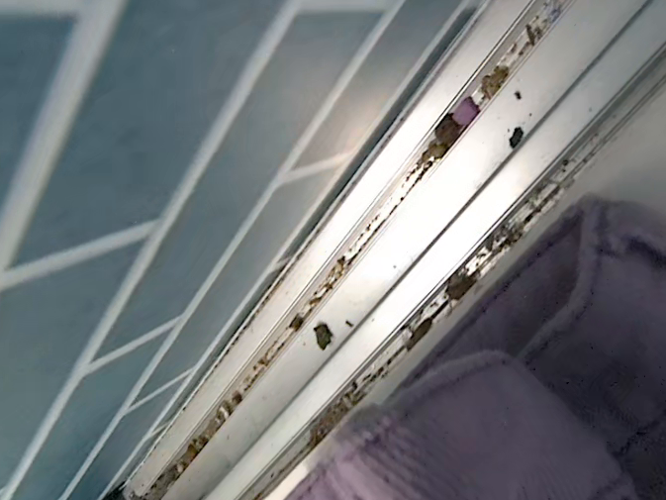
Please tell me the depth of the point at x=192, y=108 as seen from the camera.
135 mm

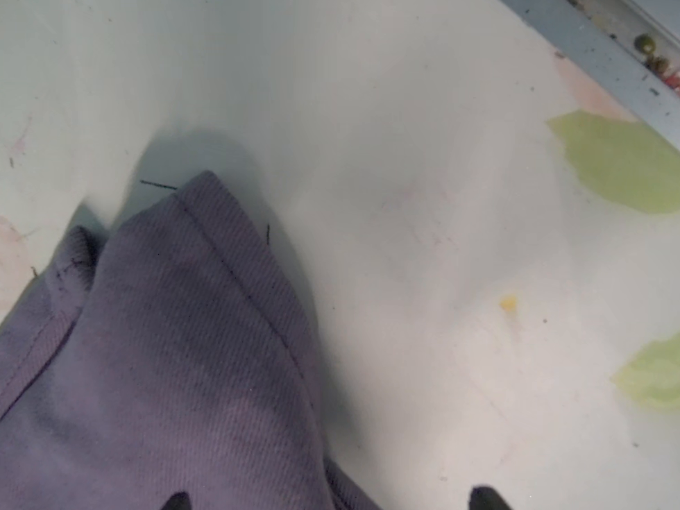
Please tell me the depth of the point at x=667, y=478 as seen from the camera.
131 mm

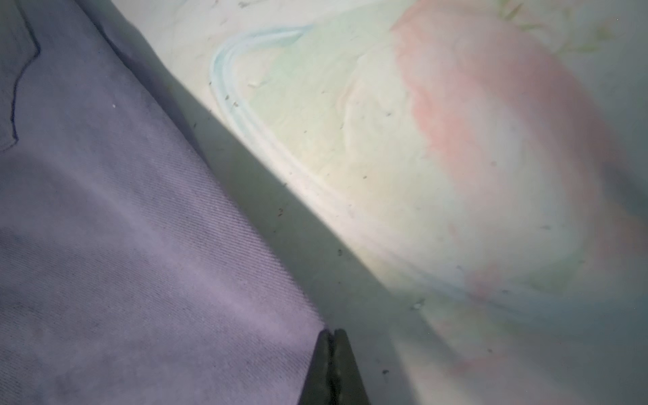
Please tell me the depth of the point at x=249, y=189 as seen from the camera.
140 mm

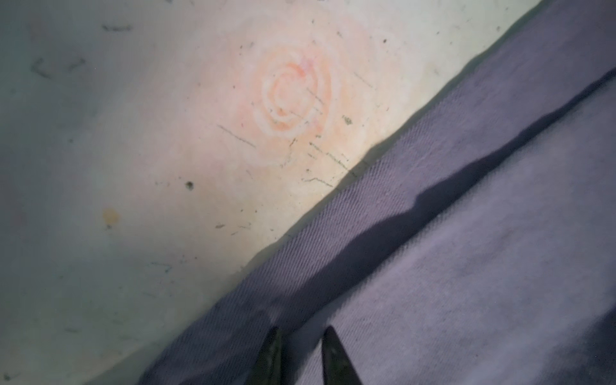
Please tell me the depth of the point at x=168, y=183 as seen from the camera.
87 mm

